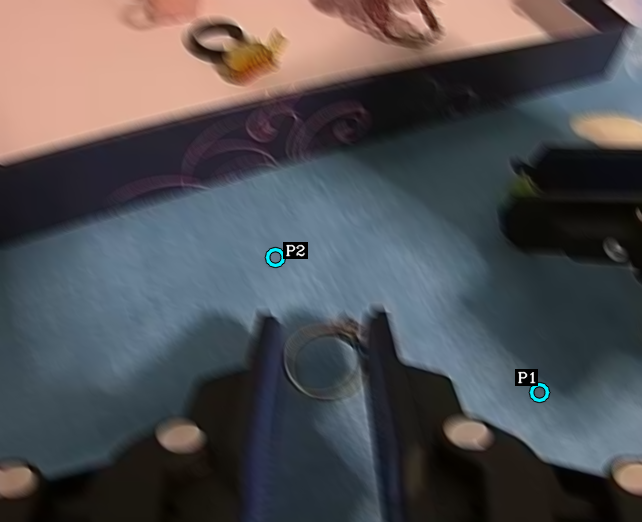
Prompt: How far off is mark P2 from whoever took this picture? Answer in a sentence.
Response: Mark P2 is at a depth of 15.6 centimeters.

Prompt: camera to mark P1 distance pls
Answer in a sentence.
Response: Relative to the camera, mark P1 sits at a depth of 14.1 centimeters.

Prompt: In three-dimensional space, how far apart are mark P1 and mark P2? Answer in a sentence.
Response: As the crow flies, mark P1 to mark P2 is 8.3 centimeters.

